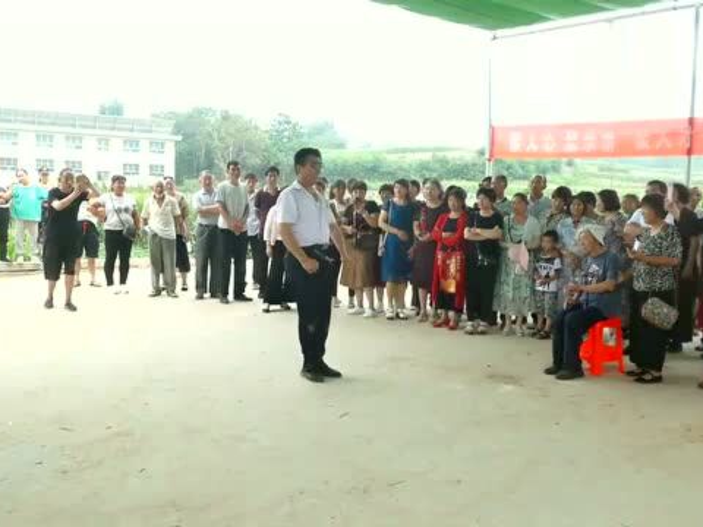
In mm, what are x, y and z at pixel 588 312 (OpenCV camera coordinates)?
(1490, 309, 4680)

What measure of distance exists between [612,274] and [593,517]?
2.41 m

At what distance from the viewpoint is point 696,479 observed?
117 inches

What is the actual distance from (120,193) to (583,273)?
16.7 ft

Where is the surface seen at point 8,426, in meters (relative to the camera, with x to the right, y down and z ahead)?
(-1.62, 0.77, 3.56)

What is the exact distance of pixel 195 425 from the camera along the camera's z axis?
3.61 metres

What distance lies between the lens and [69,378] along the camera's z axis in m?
4.46

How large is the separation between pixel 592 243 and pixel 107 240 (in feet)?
17.2

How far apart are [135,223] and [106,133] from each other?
3.54 meters

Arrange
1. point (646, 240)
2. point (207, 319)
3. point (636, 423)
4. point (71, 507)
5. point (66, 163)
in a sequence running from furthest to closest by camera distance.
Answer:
point (66, 163) > point (207, 319) > point (646, 240) > point (636, 423) > point (71, 507)

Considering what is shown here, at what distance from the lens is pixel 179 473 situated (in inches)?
118

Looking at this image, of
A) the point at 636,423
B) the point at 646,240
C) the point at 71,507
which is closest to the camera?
the point at 71,507

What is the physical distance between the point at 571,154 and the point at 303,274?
14.2ft

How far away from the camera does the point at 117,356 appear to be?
506 centimetres

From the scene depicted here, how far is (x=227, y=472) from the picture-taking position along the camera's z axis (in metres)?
3.01

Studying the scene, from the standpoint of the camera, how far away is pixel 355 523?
256 cm

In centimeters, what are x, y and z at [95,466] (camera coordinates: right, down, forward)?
(-104, 83, 306)

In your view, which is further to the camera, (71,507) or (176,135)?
(176,135)

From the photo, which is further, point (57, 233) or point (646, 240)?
point (57, 233)

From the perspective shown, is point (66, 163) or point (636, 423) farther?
point (66, 163)

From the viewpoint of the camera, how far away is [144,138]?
36.1ft

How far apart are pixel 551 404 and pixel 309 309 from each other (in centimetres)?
147

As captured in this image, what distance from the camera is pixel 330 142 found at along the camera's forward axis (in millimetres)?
10944
